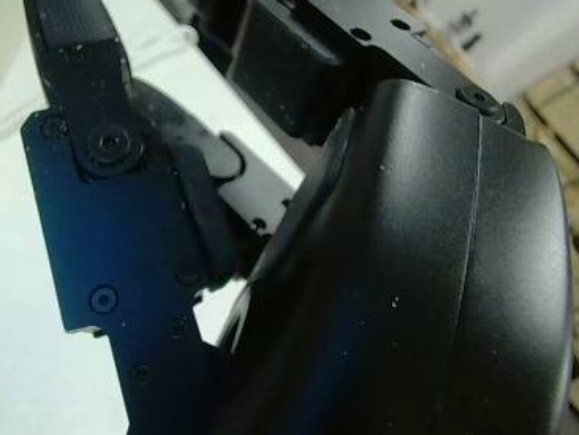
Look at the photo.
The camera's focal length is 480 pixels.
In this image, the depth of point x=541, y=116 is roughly 267.4 centimetres.
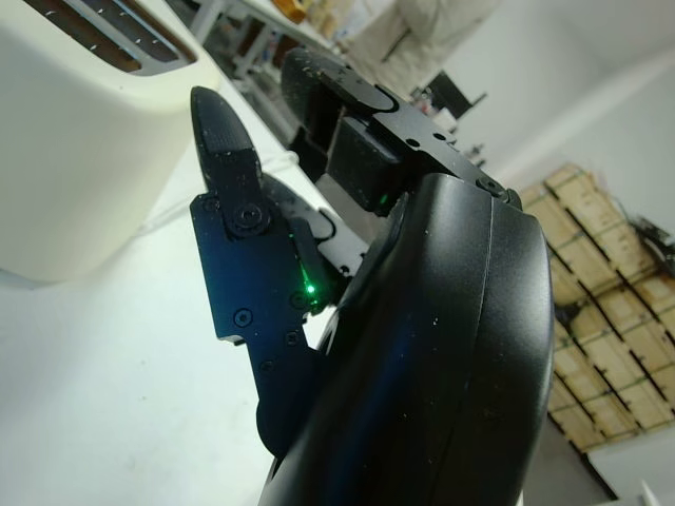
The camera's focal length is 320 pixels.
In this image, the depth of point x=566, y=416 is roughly 273.4 centimetres.
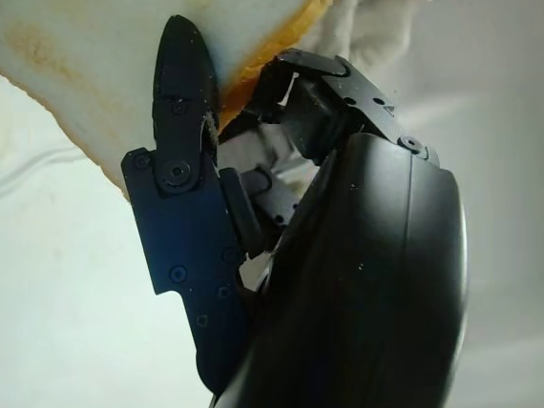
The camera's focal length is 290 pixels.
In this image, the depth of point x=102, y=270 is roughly 39.3 centimetres.
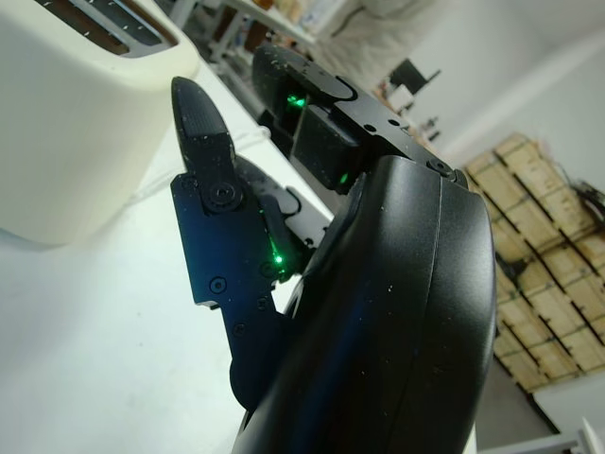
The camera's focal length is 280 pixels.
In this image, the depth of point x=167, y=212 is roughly 33.1 centimetres.
